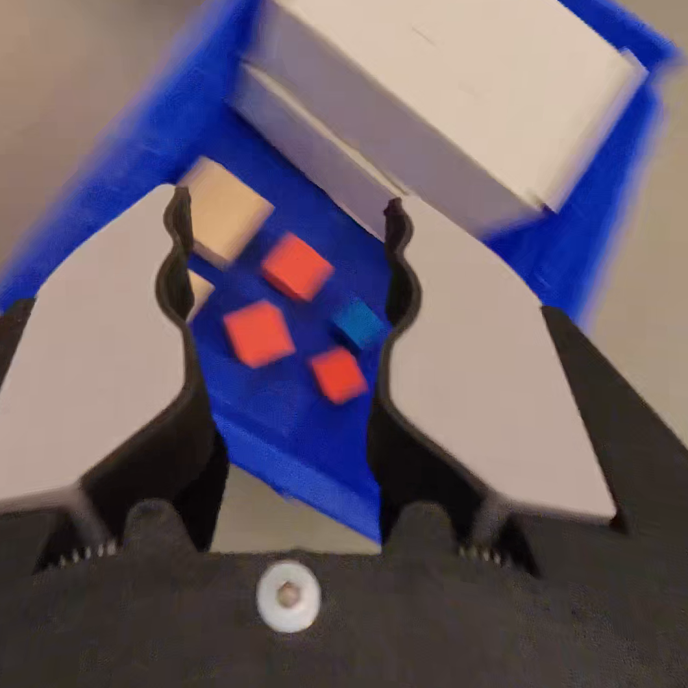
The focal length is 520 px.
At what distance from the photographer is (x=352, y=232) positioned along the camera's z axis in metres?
0.318

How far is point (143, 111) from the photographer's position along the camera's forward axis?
0.616 ft

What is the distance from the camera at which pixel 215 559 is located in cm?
5.6

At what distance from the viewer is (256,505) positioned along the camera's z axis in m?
0.301

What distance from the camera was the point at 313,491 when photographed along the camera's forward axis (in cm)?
25.8

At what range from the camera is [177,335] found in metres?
0.082

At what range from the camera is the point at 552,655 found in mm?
55

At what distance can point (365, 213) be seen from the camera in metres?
0.305
